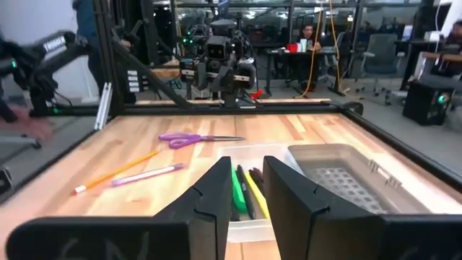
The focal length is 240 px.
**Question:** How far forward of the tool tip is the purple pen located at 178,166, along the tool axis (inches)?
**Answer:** Around 12.6 inches forward.

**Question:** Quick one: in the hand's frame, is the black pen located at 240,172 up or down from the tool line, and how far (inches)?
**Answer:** The up/down move of the end effector in its own frame that lines it up with the black pen located at 240,172 is 6.4 inches down.

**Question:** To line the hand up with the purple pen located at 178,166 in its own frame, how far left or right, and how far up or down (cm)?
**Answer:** The in-plane displacement from the gripper axis to the purple pen located at 178,166 amounts to 11.7 centimeters to the left and 17.8 centimeters down.

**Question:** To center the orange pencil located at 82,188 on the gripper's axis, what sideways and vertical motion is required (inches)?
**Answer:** Shift 10.8 inches to the left and 7.3 inches down.

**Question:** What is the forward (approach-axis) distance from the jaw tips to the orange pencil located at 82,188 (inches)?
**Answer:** Approximately 10.0 inches.

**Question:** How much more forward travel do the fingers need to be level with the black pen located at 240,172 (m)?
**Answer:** 0.271 meters from the fingertips.

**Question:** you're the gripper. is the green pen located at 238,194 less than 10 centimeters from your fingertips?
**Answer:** no

